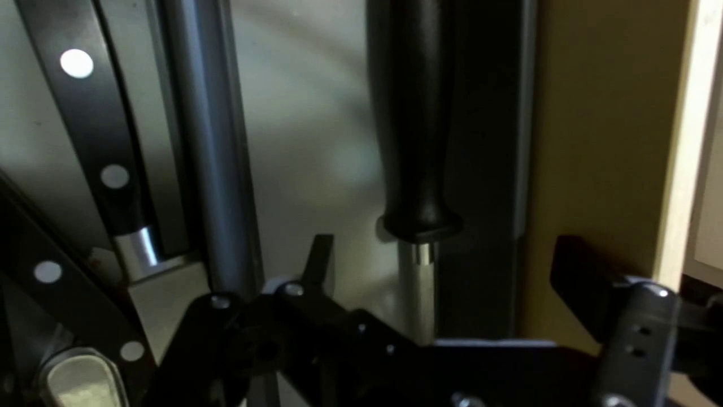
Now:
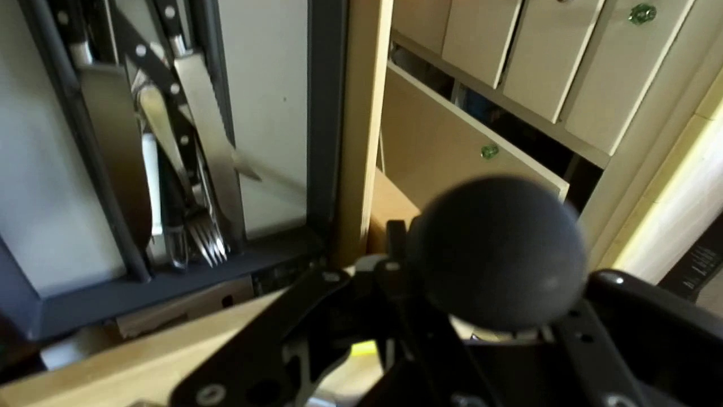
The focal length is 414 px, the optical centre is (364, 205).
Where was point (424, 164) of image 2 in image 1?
hidden
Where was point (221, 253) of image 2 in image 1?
out of view
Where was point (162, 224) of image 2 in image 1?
out of view
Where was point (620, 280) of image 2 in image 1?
on the gripper
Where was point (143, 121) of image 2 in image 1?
out of view
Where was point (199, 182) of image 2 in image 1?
out of view
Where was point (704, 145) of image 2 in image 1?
out of view
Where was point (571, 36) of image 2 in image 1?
out of view
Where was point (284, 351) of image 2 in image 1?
on the gripper
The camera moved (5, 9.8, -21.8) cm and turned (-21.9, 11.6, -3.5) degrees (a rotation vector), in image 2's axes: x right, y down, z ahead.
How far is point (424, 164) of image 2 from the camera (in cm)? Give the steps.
Same point in image 1: hidden, so can't triangulate
Depth by eye ≈ 109.9 cm
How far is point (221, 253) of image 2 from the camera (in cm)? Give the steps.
Same point in image 1: out of view, so can't triangulate
Depth by eye ≈ 51.8 cm
